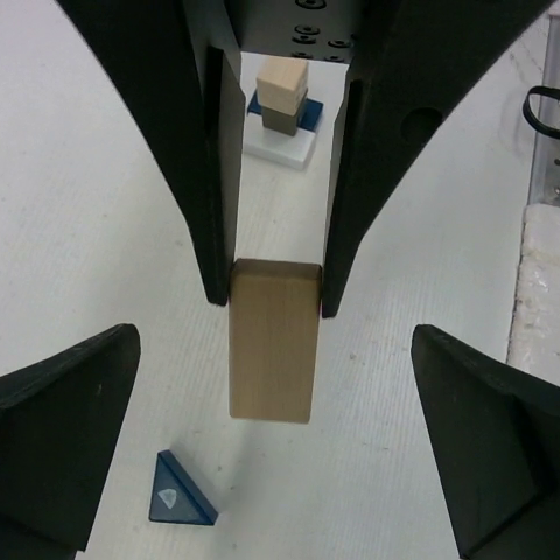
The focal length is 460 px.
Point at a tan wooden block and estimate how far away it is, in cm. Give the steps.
Location: (273, 312)
Edge pixels: (229, 339), (317, 343)
Size in the image = sqrt((317 - 229)^2 + (343 - 339)^2) = 88 px
Actual size ≈ 3.0 cm
Depth = focal length * actual size / size in the image = 460 * 3.0 / 88 = 15.7 cm
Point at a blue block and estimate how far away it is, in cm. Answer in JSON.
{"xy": [177, 501], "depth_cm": 28.4}
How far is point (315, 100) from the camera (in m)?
0.406
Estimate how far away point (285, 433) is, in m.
0.324
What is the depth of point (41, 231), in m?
0.361
